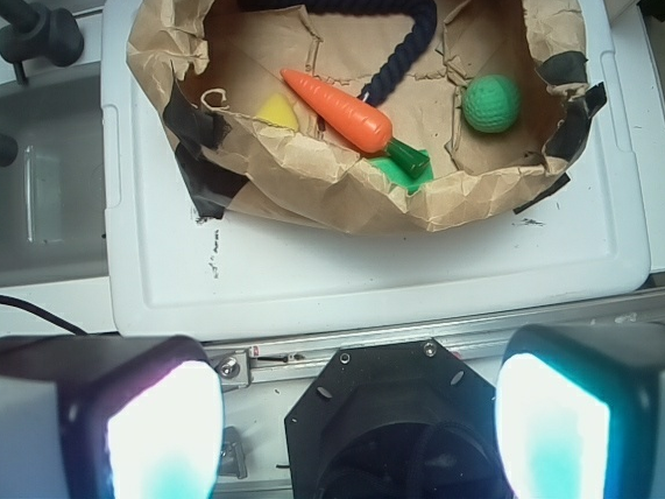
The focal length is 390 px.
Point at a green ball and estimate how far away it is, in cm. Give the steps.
Position in the image: (492, 104)
Opposite edges: (461, 104), (520, 104)
Span in pixels = 520 - 461 = 59 px
True span ≈ 3.9 cm
Distance = focal length * true span / span in pixels = 390 * 3.9 / 59 = 25.8 cm
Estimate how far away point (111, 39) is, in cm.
31.2
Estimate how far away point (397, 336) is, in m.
0.286
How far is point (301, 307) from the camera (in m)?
0.290
